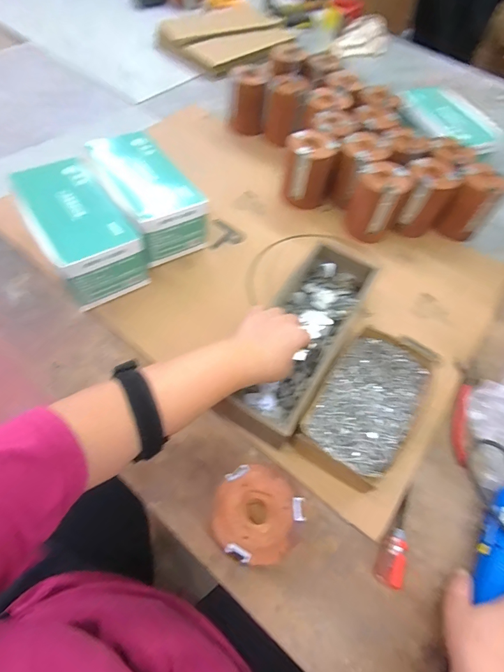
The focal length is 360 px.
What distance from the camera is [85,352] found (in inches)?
18.66

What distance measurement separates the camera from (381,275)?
0.564 m

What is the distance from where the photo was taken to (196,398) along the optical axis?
30.9 cm

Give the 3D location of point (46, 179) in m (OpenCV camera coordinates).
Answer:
(-0.267, -0.204, 0.466)

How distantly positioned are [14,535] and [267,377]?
0.746ft

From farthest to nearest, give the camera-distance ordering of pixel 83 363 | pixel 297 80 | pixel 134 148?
pixel 297 80 → pixel 134 148 → pixel 83 363

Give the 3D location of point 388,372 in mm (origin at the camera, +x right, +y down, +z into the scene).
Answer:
(173, 47, 454)

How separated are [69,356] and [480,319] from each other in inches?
23.21

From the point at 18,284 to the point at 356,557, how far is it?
0.559m

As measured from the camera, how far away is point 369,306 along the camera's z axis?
1.770 ft

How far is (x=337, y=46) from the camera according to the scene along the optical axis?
96.7 centimetres

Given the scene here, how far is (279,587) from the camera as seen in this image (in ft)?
1.180

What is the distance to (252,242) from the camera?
59.2 cm

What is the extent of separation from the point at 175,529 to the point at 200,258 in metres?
0.370

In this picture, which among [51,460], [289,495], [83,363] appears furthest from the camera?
[83,363]

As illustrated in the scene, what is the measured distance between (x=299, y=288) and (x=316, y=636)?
15.39 inches

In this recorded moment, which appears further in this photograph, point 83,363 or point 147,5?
point 147,5

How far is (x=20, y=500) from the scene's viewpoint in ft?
0.724

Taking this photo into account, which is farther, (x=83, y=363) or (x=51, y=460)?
(x=83, y=363)

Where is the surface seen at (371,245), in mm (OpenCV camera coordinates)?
(200, -151, 598)

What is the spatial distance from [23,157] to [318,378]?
66.0 centimetres

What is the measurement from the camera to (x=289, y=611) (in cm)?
34.8

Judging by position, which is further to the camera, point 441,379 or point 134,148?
point 134,148
